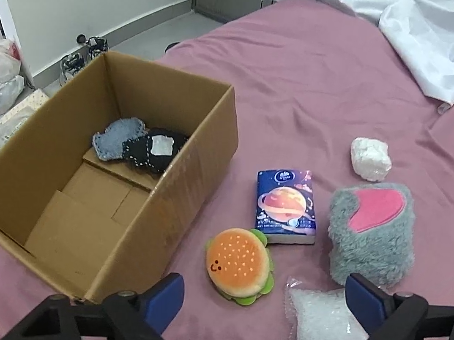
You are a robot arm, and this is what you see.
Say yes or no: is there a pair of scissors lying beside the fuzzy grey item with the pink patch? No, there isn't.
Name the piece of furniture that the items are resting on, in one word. Bed
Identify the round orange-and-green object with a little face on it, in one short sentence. It is a toy hamburger.
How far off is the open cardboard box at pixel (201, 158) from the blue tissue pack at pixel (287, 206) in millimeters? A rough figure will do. 86 mm
